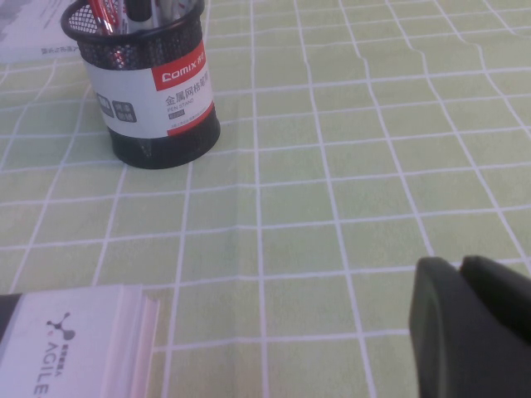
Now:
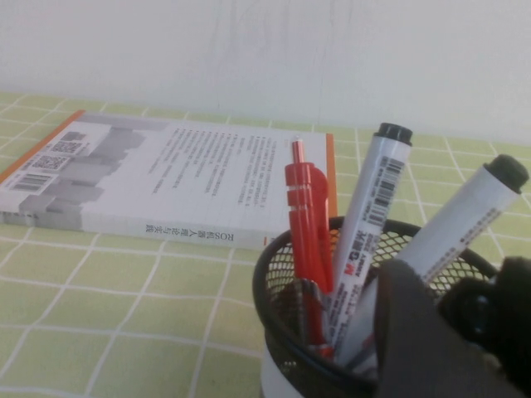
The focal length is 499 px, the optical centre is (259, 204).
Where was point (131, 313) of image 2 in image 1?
[38, 98]
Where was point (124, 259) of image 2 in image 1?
[30, 73]
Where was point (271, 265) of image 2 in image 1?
[77, 14]
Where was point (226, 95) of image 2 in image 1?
out of view
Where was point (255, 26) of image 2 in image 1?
out of view
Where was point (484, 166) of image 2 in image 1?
out of view
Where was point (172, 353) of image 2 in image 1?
[66, 111]
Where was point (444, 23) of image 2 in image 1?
out of view
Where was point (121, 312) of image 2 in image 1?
[31, 99]
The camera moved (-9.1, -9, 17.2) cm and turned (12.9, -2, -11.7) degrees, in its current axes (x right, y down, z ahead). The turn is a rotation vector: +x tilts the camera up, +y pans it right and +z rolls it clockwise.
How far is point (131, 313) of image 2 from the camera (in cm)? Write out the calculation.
Match in image 1: (38, 98)
Lens distortion: small
With the camera's turn undone = (38, 98) rotated by (-12.9, 2, 11.7) degrees = (78, 173)
Disparity in y = 173 - 313 = -140 px
Pixels from centre = 173 - 204 = -31 px
Depth = (focal length * move down - pixels from centre * move ahead) / disparity = (499 * (-9) - (-31) * 17.2) / (-140) = (-4491 - (-533.2)) / (-140) = -3957.8 / (-140) = 28.3 cm
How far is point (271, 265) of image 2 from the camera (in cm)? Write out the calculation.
Match in image 1: (77, 14)
Lens distortion: small
With the camera's turn undone = (77, 14) rotated by (-12.9, 2, 11.7) degrees = (135, 107)
Disparity in y = 107 - 265 = -158 px
Pixels from centre = 107 - 204 = -97 px
Depth = (focal length * move down - pixels from centre * move ahead) / disparity = (499 * (-9) - (-97) * 17.2) / (-158) = (-4491 - (-1668.4)) / (-158) = -2822.6 / (-158) = 17.9 cm
